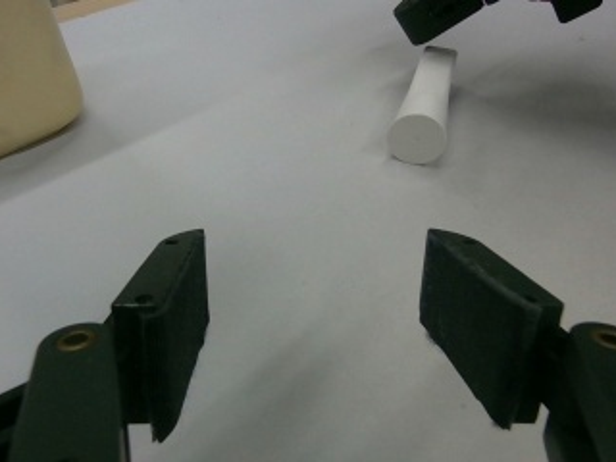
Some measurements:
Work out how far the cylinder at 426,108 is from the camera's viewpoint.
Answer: Its depth is about 20.1 centimetres.
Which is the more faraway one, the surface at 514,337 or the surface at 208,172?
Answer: the surface at 208,172
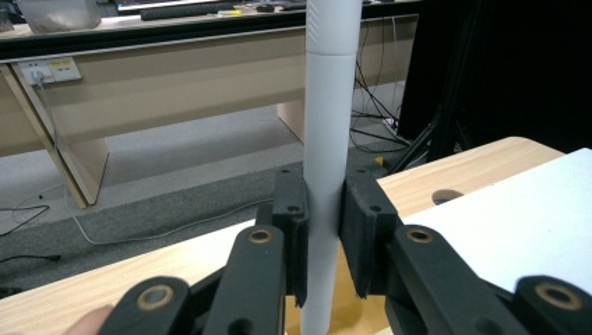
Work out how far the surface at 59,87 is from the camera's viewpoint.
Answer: Its depth is about 121.4 centimetres.
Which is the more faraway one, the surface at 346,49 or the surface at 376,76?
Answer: the surface at 376,76
